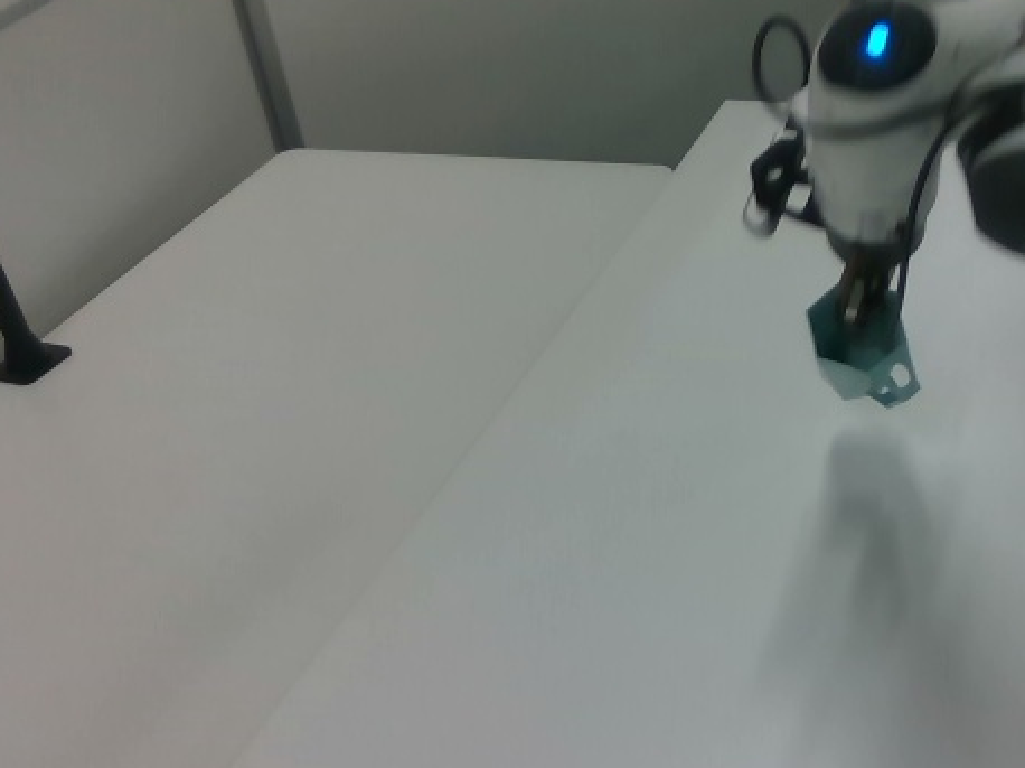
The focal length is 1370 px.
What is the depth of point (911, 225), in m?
0.946
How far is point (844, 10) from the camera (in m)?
0.819
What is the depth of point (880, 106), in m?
0.806
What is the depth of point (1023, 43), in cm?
82.2
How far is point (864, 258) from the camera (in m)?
0.994
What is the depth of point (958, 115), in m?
0.847
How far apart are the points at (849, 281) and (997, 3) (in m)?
0.255
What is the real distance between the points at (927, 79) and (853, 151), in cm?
6.8
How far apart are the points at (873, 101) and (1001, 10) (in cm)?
10.4
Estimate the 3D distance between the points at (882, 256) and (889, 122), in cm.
18.1
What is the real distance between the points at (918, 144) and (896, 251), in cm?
14.6
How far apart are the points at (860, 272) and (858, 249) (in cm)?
3.4
